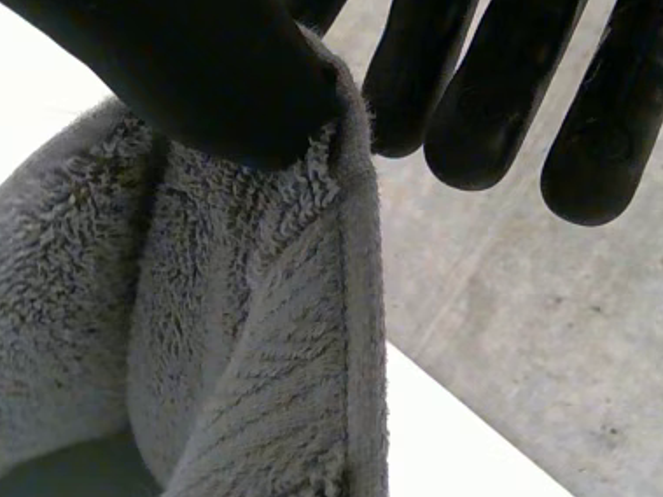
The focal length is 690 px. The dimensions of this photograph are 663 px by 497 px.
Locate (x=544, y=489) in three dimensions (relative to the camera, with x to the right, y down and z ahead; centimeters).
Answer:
(20.5, 23.1, 66.5)

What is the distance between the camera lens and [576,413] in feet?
2.235

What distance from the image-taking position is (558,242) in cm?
68.7

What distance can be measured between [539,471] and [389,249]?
282mm

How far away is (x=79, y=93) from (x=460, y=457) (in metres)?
0.682

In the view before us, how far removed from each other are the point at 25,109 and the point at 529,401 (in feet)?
2.308

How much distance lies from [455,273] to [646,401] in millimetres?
227

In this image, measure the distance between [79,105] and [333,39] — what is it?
374 millimetres

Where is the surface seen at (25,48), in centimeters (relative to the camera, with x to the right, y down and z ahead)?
(-37.6, -24.7, 85.0)

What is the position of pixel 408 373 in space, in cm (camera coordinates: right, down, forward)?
(8.3, 13.3, 74.7)

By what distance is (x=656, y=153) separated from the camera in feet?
2.080

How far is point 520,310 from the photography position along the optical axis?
71.1 cm

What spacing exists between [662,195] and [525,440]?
28.2 cm

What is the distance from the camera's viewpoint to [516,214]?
2.333 ft

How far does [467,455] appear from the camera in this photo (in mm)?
656

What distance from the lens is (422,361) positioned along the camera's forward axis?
30.40 inches

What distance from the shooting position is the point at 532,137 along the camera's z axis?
0.700 metres

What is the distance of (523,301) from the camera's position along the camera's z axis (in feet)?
2.324
